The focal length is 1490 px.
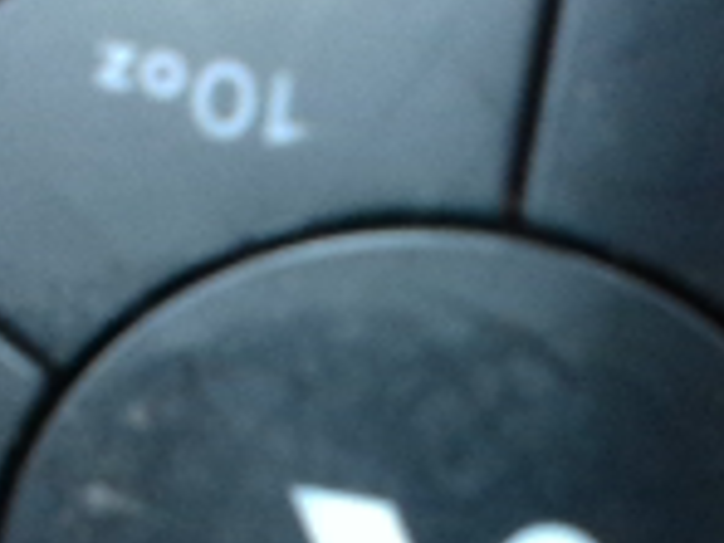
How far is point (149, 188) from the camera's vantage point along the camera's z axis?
0.060 m

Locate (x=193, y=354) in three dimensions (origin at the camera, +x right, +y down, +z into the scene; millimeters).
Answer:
(-7, 3, 62)

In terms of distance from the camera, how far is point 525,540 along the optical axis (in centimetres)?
6.2

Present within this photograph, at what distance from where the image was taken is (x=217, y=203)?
6.0 cm

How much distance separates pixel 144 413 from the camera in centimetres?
6.3

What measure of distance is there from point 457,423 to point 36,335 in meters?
0.018

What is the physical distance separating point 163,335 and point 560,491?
18 millimetres

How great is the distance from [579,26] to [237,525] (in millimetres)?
25

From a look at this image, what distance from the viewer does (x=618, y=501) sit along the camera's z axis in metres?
0.061

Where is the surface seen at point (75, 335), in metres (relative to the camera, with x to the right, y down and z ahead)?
(-0.012, 0.003, 0.062)

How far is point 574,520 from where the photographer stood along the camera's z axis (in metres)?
0.061

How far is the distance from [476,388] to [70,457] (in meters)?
0.018

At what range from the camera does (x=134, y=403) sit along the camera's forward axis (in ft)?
0.205

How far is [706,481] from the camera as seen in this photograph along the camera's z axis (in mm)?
60

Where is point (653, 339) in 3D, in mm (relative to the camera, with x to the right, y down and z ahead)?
(12, 3, 59)

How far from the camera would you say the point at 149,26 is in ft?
0.192
